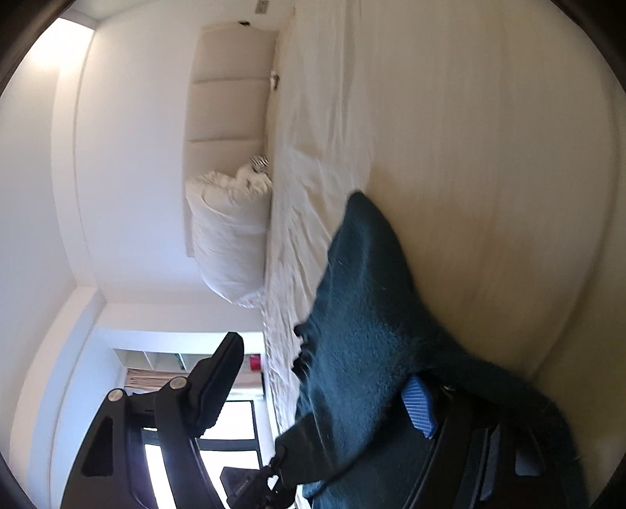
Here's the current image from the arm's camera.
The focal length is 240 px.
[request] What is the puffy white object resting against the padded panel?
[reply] A pillow
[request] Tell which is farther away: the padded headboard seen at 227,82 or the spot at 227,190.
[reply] the padded headboard seen at 227,82
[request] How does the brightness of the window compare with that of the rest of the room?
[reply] The window appears much brighter than the rest of the room and is overexposed.
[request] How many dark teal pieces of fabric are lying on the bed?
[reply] There is one dark teal piece of fabric on the bed.
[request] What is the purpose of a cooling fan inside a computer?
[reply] A cooling fan moves air through the computer to carry heat away from its components.
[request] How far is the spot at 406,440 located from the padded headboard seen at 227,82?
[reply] ~74.5 inches
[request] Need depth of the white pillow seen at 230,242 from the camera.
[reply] Estimated at 42.0 inches.
